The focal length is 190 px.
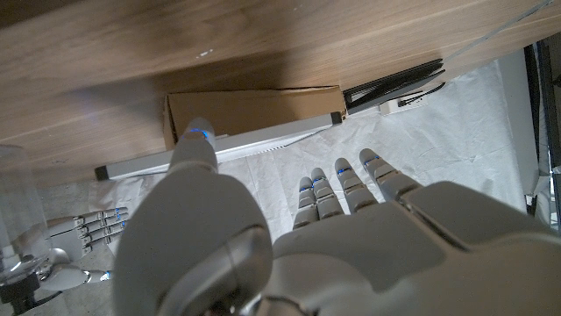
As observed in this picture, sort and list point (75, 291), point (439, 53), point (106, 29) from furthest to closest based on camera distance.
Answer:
point (75, 291) → point (439, 53) → point (106, 29)

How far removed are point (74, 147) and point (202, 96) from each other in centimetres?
27.1

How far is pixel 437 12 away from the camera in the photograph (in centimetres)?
18.4

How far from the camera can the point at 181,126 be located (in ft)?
0.705

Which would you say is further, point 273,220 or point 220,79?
point 273,220

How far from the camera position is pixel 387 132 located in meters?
0.793

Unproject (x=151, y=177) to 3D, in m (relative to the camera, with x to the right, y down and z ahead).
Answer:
(-0.602, 0.043, 0.898)

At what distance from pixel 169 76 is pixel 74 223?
0.442 metres

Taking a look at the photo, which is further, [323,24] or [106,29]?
[323,24]

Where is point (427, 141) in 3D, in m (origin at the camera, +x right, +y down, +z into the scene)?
(0.585, -0.096, 0.778)

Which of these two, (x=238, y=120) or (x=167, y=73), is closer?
(x=167, y=73)

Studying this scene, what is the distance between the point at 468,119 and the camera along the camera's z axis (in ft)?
2.406

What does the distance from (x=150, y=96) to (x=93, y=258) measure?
1.073 m

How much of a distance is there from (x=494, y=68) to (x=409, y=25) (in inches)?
31.88

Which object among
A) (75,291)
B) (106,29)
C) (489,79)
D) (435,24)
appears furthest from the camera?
(75,291)

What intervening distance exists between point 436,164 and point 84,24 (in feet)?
3.252

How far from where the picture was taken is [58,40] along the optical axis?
0.111 m

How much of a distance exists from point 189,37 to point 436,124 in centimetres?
92.7

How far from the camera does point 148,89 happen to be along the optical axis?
0.191m

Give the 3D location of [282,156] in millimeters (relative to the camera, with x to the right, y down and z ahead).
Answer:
(5, -43, 819)

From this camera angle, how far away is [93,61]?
5.29 inches

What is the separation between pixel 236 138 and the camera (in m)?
0.168

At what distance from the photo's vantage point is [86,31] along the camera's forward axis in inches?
4.30
